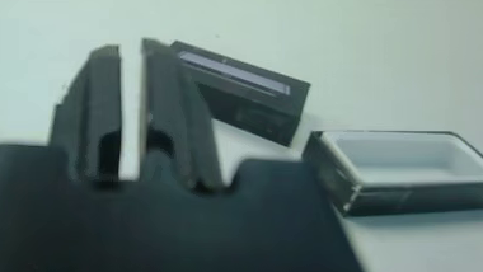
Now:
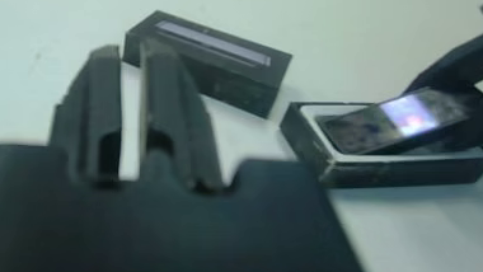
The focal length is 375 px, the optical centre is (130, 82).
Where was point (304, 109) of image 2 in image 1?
[325, 135]
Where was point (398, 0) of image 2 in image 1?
[407, 25]
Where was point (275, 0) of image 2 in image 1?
[287, 27]
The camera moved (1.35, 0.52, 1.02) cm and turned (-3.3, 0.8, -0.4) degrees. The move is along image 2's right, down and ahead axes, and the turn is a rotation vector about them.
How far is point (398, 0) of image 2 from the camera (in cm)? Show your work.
Same point in image 1: (407, 25)
Lens distortion: small
With the camera's turn undone = (407, 25) rotated by (3.3, -0.8, 0.4) degrees = (402, 5)
Parallax in y = 5 − 0 = 5 px, too small to triangulate
Depth by eye ≈ 48.1 cm
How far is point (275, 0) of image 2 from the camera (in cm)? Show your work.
Same point in image 1: (287, 27)
Lens distortion: small
With the camera's turn undone = (287, 27) rotated by (3.3, -0.8, 0.4) degrees = (283, 6)
Parallax in x = 283 − 275 = 8 px, too small to triangulate
Depth by eye ≈ 43.5 cm
